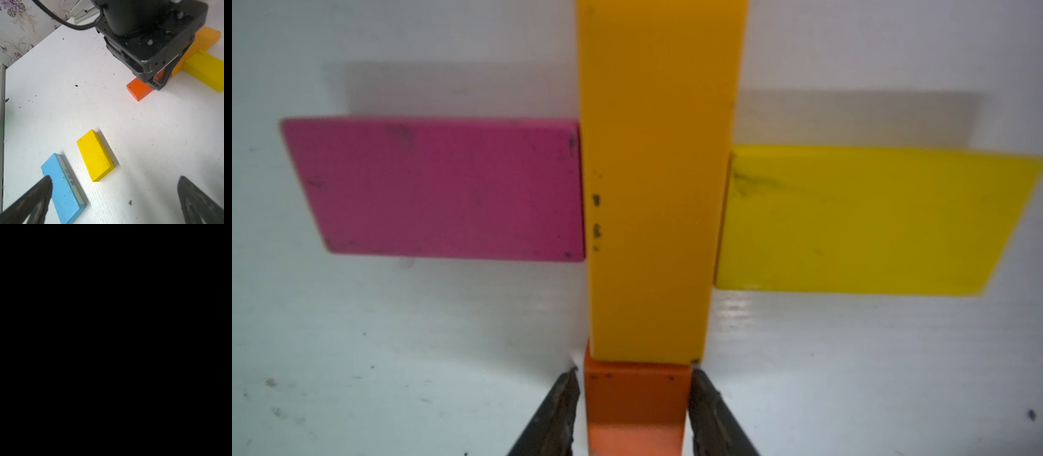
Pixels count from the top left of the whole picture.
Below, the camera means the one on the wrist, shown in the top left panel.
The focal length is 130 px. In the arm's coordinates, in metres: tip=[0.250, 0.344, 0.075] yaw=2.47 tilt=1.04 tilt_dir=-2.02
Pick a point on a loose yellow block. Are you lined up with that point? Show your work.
Loose yellow block: pixel (95, 155)
Going straight down, the gripper lands at: (132, 186)
Offset right in the image ≈ -0.045 m
Offset up in the image ≈ 0.034 m
Image right, in the arm's axes = (cos(yaw), sin(yaw)) = (cos(2.47), sin(2.47)) = (-0.783, 0.622)
Image up, in the arm's axes = (-sin(yaw), cos(yaw)) = (-0.622, -0.783)
Move = offset right × image right + offset up × image up = -0.045 × (-0.783, 0.622) + 0.034 × (-0.622, -0.783) = (0.014, -0.055) m
Goal = tip + move = (0.250, 0.344) + (0.014, -0.055) = (0.264, 0.289) m
Distance to move = √(0.014² + (-0.055)²) = 0.057 m
Lined up (within 0.02 m)? 0.057 ≥ 0.02, so no
